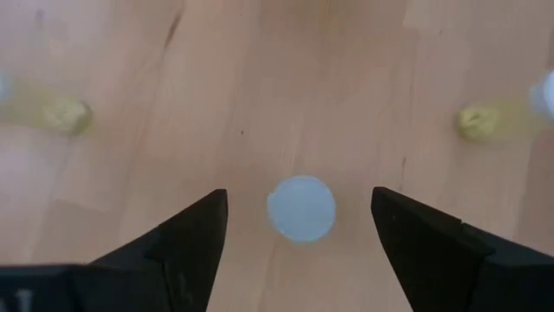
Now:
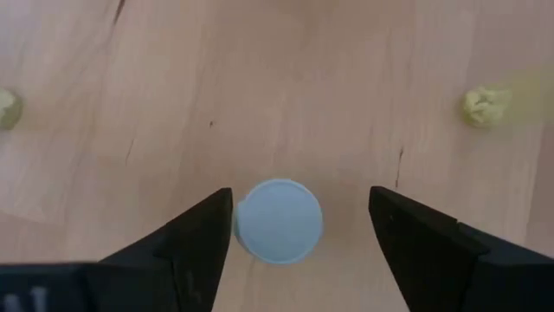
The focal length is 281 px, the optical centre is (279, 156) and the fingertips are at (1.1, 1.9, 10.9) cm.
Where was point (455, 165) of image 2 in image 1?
[452, 172]
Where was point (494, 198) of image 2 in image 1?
[487, 201]
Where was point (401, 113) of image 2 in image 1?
[405, 127]
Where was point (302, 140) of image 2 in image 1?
[318, 147]
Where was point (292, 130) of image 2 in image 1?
[310, 138]
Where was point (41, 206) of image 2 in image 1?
[100, 198]
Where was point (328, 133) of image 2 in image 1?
[342, 141]
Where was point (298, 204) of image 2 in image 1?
[314, 197]
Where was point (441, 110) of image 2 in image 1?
[439, 126]
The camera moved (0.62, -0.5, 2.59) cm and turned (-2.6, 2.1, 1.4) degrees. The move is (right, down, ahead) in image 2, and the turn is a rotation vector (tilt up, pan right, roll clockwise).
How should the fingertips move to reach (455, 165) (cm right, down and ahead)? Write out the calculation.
Match in image 1: (452, 172)
Lens distortion: small
Corrected for the turn = (452, 172) rotated by (2.6, -2.1, -1.4) degrees = (438, 155)
Disparity in x = 438 - 455 = -17 px
Pixels from centre = 438 - 279 = 159 px
Depth = (focal length · move right - pixels from centre · move ahead) / disparity = (281 · 0.62 - 159 · 2.59) / (-17) = (174.22 - 411.81) / (-17) = -237.59 / (-17) = 14.0 cm
Right of the camera = (x - centre x) · depth / focal length = (455 - 279) · 14.0 / 281 = 8.8 cm
Down from the camera = (y - centre y) · depth / focal length = (165 - 156) · 14.0 / 281 = 0.4 cm
Offset = (right, down, depth) - fingertips = (8.8, 0.4, 14.0) - (1.1, 1.9, 10.9) = (7.7, -1.5, 3.1) cm
Is that point where the fingertips would close? no
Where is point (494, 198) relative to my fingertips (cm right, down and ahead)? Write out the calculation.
Match in image 1: (487, 201)
Lens distortion: small
Corrected for the turn = (487, 201) rotated by (2.6, -2.1, -1.4) degrees = (471, 182)
Disparity in x = 471 - 494 = -23 px
Pixels from centre = 471 - 279 = 192 px
Depth = (focal length · move right - pixels from centre · move ahead) / disparity = (281 · 0.62 - 192 · 2.59) / (-23) = (174.22 - 497.28) / (-23) = -323.06 / (-23) = 14.0 cm
Right of the camera ≈ 10.9 cm
Down from the camera ≈ 2.1 cm
Offset = (right, down, depth) - fingertips = (10.9, 2.1, 14.0) - (1.1, 1.9, 10.9) = (9.8, 0.2, 3.1) cm
Is that point where the fingertips would close? no
